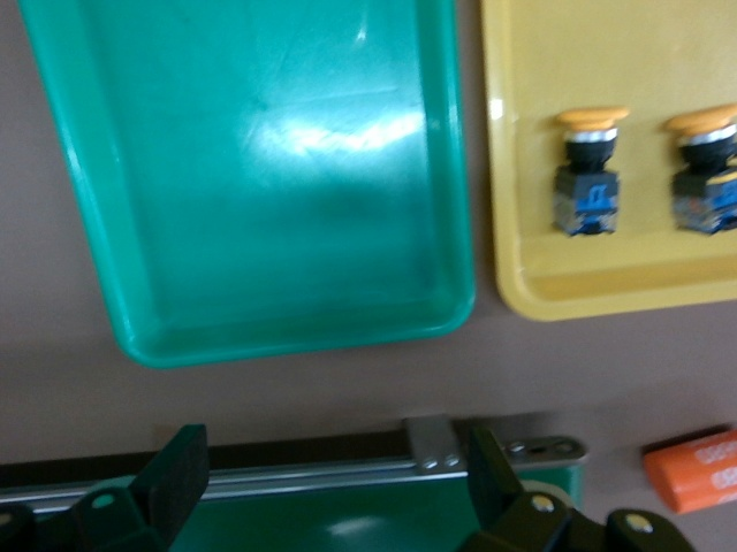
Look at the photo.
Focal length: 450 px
Estimate how far the spot at pixel (x=556, y=262) lies from the spot at pixel (x=285, y=253) in the physical scene.
0.199 m.
What distance is the spot at pixel (x=518, y=422) from the camera at?
0.359 m.
Please tell me the depth of the spot at pixel (x=285, y=253) as seen from the camera.
0.321 m.
